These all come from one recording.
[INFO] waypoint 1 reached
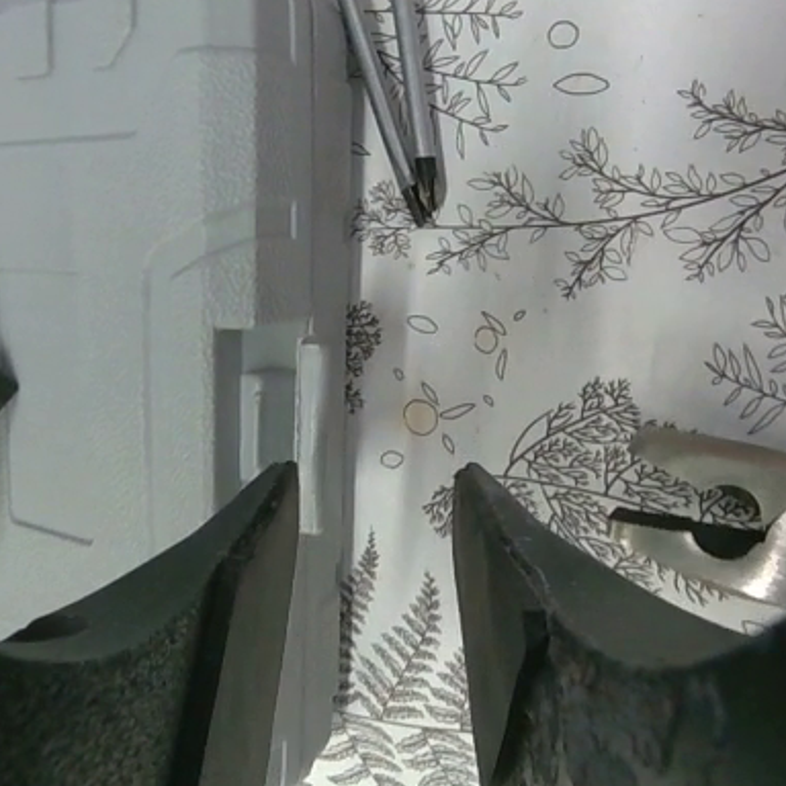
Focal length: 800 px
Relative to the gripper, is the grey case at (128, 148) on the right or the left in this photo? left
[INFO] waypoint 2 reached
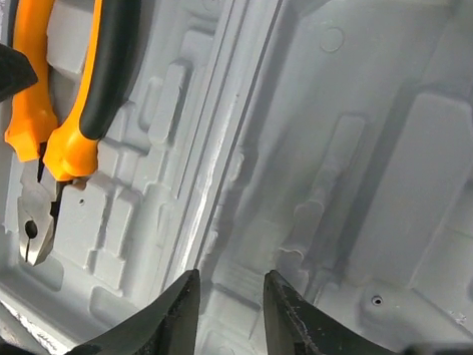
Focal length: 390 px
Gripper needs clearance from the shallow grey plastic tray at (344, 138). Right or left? left
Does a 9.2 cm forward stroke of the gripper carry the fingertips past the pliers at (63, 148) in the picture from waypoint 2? yes
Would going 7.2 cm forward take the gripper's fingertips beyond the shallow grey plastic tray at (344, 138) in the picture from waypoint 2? yes
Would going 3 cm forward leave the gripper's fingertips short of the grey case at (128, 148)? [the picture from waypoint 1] yes
